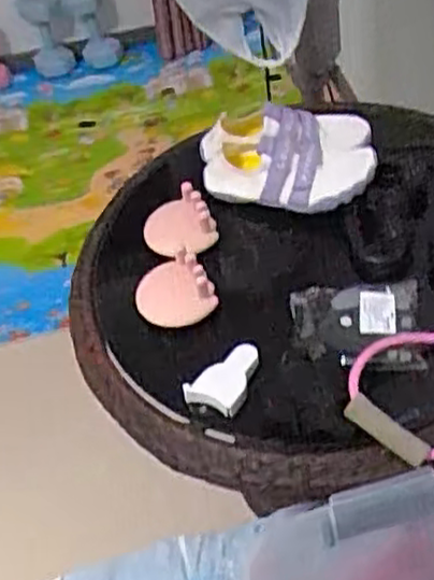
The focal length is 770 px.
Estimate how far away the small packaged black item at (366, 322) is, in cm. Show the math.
Edges: (293, 325), (416, 325)
Real span ≈ 14.2 cm
Span in pixels = 416 − 293 = 123 px
Distance = focal length × real span ÷ span in pixels = 770 × 14.2 ÷ 123 = 88.9 cm
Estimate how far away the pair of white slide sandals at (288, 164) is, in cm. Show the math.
Edges: (199, 146), (375, 170)
Real span ≈ 24.4 cm
Span in pixels = √((375 − 199)² + (170 − 146)²) = 178 px
Distance = focal length × real span ÷ span in pixels = 770 × 24.4 ÷ 178 = 105.6 cm
